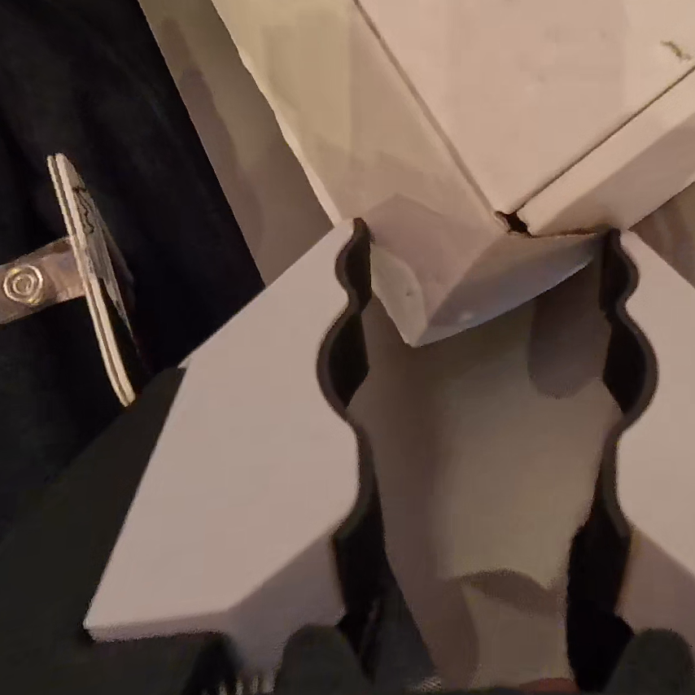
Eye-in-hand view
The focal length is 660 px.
1. What's the range from the camera to the point at (420, 279)? Answer in m. Round it.
It's 0.14 metres away.
2. Please tell me the depth of the point at (231, 485) as seen from the camera. Answer in m. Round it.
The depth is 0.08 metres.
3. What is the distance between the camera and the point at (531, 489)? Answer in m. Round it.
It's 0.17 metres away.
